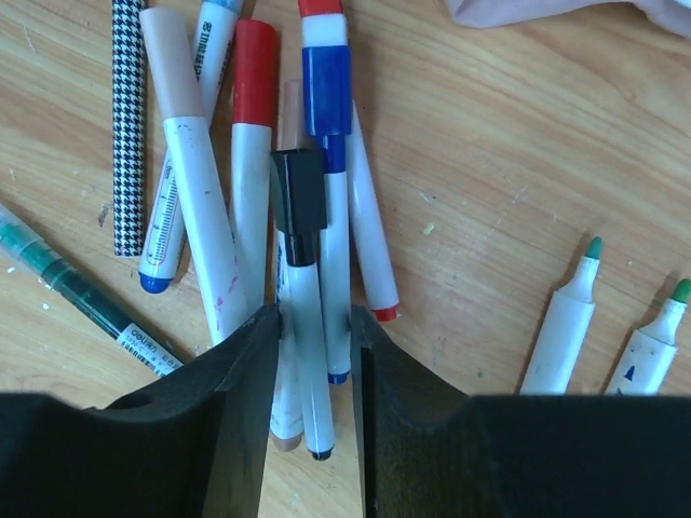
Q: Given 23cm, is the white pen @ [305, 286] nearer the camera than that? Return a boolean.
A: True
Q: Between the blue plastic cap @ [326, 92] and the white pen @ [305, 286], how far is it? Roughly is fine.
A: ~5cm
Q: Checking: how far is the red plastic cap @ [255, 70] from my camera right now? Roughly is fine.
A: ~14cm
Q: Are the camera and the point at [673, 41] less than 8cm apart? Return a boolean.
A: False
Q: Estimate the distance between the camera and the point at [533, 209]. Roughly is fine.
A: ~15cm
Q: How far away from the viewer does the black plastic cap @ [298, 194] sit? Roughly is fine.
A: ~12cm
